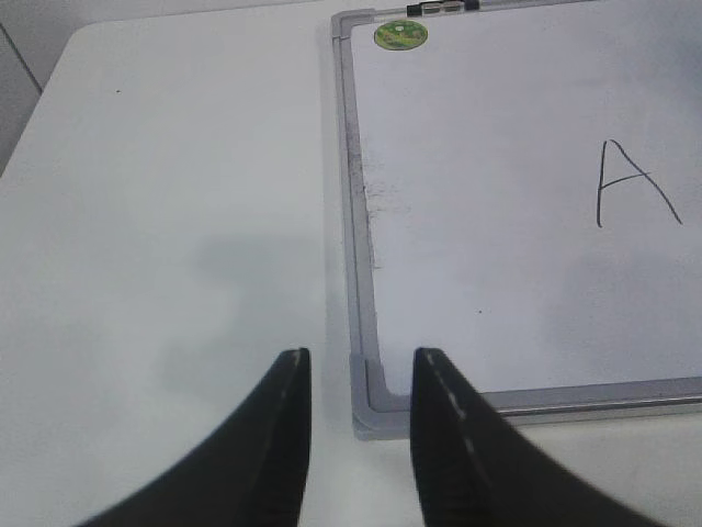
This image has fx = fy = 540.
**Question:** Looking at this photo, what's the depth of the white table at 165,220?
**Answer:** 44.0 cm

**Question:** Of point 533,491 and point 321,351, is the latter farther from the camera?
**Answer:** Yes

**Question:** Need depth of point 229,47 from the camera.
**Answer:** 58.5 cm

